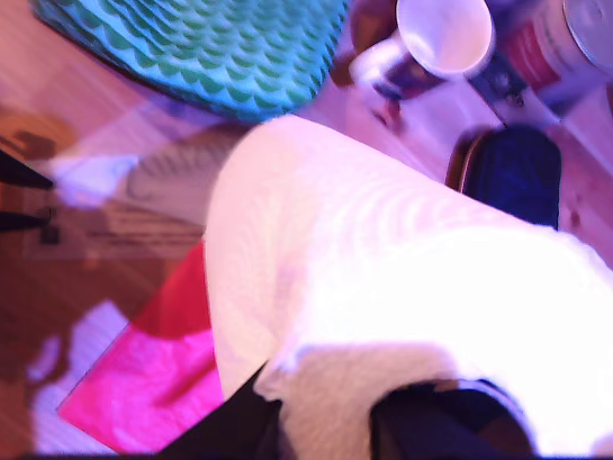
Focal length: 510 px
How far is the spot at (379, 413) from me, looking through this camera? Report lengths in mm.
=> I'd estimate 91 mm.
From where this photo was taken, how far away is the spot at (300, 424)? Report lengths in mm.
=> Approximately 90 mm.
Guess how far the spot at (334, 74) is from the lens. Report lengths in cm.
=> About 44.8 cm.
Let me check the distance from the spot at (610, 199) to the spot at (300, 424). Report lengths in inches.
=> Close to 21.3 in.
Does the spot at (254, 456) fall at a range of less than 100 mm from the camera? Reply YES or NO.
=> YES
